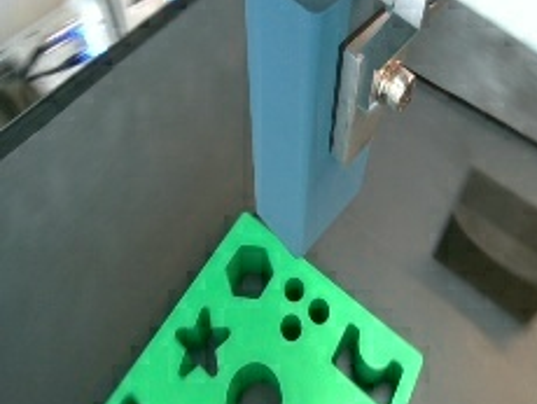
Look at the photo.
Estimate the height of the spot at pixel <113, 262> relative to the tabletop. around 6.6 centimetres
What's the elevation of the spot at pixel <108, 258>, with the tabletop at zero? around 7.0 centimetres
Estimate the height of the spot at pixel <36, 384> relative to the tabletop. around 4.8 centimetres
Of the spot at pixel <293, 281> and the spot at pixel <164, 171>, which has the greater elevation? the spot at pixel <164, 171>
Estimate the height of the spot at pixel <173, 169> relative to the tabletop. around 8.1 centimetres
